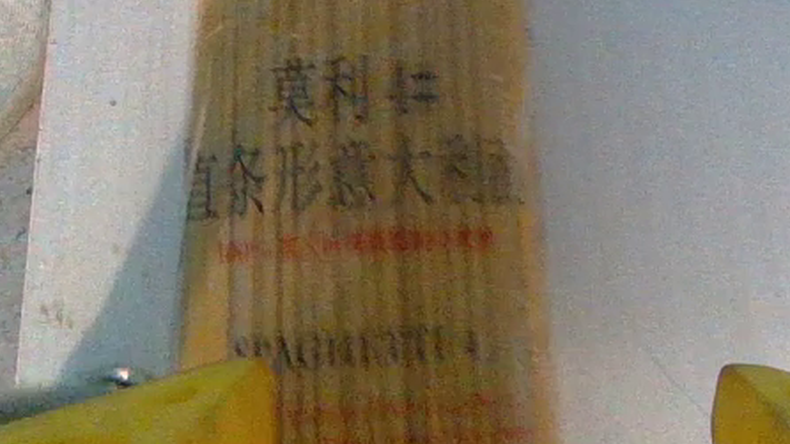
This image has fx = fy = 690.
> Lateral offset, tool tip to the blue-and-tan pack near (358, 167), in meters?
Maybe 0.027 m left.
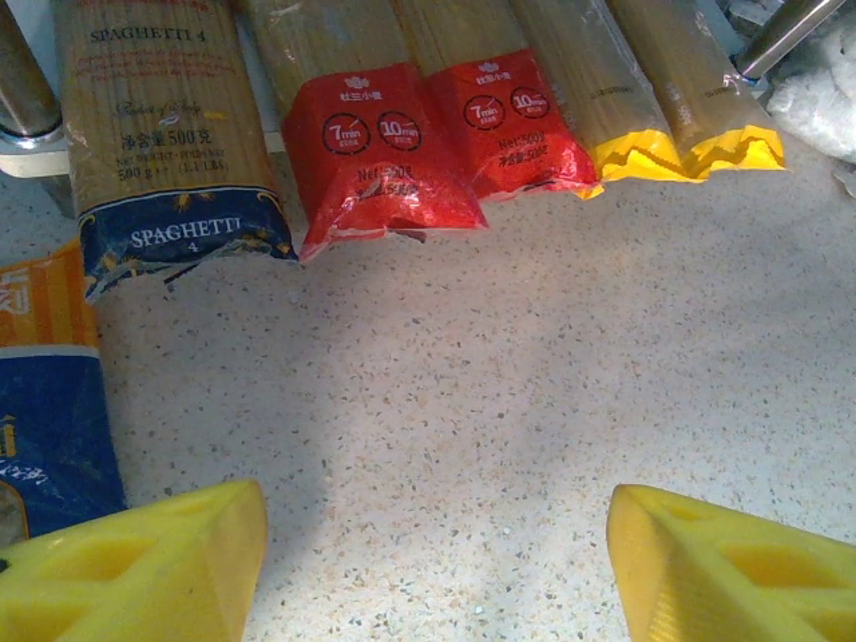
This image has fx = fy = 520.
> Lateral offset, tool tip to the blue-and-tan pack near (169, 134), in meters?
Maybe 0.109 m left.
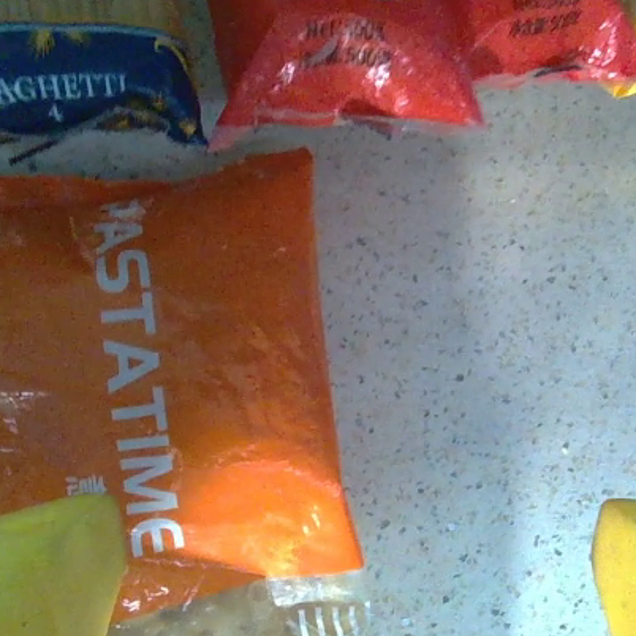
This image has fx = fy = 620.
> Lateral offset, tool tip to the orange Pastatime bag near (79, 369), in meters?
Maybe 0.082 m left.
